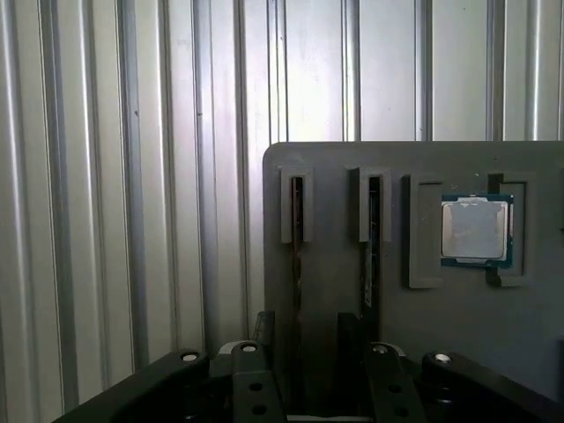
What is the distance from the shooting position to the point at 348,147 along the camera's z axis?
0.181 meters

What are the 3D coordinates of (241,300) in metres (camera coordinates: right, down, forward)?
(-0.022, 0.047, 0.192)

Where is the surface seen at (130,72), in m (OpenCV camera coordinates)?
(-0.081, -0.077, 0.185)

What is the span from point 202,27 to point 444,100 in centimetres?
13.6

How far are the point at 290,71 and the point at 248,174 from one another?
59 millimetres

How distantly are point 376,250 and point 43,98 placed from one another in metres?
0.192

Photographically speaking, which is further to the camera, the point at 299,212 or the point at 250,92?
the point at 250,92

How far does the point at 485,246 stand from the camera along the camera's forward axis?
175 millimetres

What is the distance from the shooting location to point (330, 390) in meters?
0.187

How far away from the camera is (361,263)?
182 millimetres

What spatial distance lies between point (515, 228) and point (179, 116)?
184 mm

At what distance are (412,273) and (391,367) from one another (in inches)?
3.45

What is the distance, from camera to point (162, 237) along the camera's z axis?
18.9 cm

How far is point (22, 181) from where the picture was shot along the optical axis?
7.35 inches

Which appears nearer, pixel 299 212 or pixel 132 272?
pixel 299 212

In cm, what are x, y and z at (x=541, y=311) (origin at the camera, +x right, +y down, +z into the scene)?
(14.0, 5.2, 18.7)

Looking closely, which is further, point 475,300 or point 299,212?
point 475,300

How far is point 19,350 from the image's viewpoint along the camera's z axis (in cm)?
19.1

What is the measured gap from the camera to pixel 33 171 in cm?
18.6

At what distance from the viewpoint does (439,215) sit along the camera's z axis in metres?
0.176

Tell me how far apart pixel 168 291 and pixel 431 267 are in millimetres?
140
